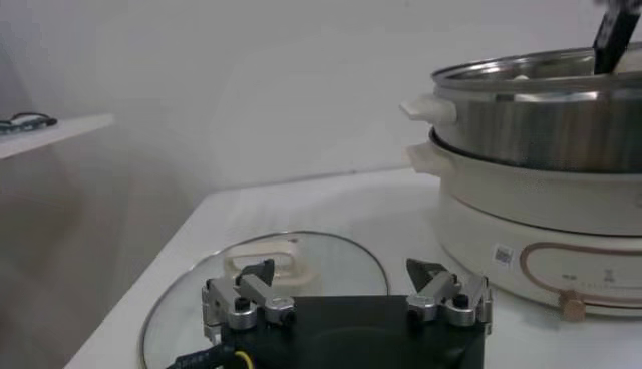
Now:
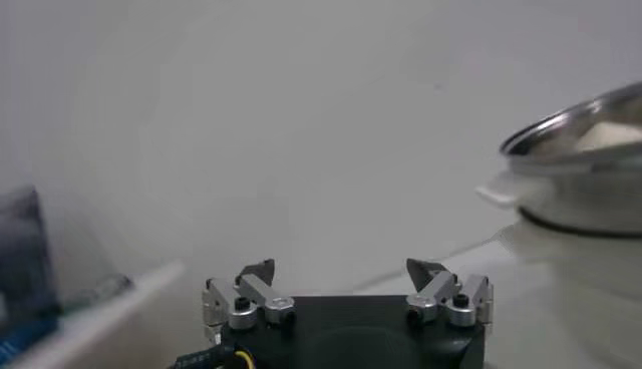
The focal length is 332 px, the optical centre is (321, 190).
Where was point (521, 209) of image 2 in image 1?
[433, 132]
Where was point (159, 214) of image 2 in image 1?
[96, 64]
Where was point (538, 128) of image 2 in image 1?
[473, 67]
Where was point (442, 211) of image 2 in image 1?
[378, 131]
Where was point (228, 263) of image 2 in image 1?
[164, 133]
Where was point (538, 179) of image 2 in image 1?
[447, 103]
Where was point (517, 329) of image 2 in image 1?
[401, 232]
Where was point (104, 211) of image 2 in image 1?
[28, 44]
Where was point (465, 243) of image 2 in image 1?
[390, 164]
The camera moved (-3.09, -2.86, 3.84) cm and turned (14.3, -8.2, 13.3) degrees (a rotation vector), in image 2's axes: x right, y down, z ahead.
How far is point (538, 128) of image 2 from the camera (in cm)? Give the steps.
Same point in image 1: (473, 67)
Lens distortion: small
Corrected for the turn = (473, 67) rotated by (-14.3, 8.2, -13.3) degrees = (497, 113)
Shift in x = 497 - 538 = -41 px
Pixels from centre = 497 - 321 = 176 px
Depth = (focal length * move right - pixels from centre * move ahead) / shift = (332 * (-3.09) - 176 * 3.84) / (-41) = (-1025.88 - 675.84) / (-41) = -1701.72 / (-41) = 41.5 cm
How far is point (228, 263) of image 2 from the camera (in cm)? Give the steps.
Same point in image 1: (164, 133)
Lens distortion: small
Corrected for the turn = (164, 133) rotated by (-14.3, 8.2, -13.3) degrees = (220, 247)
Shift in y = 247 - 263 = -16 px
Pixels from centre = 247 - 190 = 57 px
Depth = (focal length * move down - pixels from centre * move ahead) / shift = (332 * (-2.86) - 57 * 3.84) / (-16) = (-949.52 - 218.88) / (-16) = -1168.4 / (-16) = 73.0 cm
